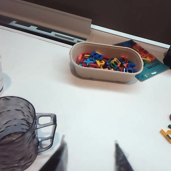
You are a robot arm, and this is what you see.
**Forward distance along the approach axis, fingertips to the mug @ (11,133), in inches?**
About 5.8 in, forward only.

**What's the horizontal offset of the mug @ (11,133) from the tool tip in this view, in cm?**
Roughly 15.8 cm left for the mug @ (11,133).

